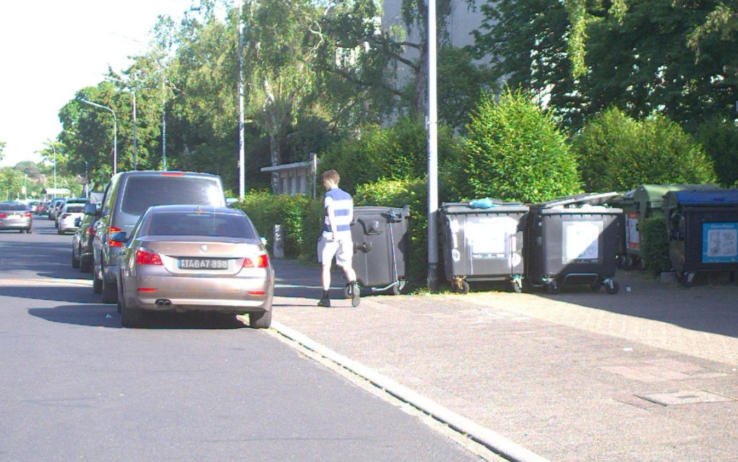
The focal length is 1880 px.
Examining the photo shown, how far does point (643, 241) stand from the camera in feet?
105

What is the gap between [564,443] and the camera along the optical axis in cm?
1217

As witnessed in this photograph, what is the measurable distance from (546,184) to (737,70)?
42818mm

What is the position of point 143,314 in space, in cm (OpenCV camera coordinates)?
(-268, 99, 2226)

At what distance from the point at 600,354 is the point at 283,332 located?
566cm

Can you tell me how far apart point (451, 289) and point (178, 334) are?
269 inches

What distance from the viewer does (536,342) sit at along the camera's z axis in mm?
19367

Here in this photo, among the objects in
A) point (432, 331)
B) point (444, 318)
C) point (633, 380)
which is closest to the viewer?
point (633, 380)

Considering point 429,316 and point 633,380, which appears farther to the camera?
point 429,316

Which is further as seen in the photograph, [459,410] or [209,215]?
[209,215]

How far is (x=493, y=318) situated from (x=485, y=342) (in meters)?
3.19

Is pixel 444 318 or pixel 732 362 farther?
pixel 444 318

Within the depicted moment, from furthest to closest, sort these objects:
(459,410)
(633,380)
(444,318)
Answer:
(444,318) → (633,380) → (459,410)

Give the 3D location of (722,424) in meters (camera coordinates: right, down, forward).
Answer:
(2.40, 1.30, 12.72)

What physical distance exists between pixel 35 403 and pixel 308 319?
10.4 metres

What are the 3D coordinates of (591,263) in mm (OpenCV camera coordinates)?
(3167, 466, 26718)

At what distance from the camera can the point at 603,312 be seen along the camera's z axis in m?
23.5

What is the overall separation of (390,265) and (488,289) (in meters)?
1.54

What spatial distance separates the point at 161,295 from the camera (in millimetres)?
21640

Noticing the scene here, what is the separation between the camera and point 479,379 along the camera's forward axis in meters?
16.3

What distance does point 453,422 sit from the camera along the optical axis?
13.4 m

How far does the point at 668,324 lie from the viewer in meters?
21.3

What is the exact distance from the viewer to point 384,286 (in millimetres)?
27598
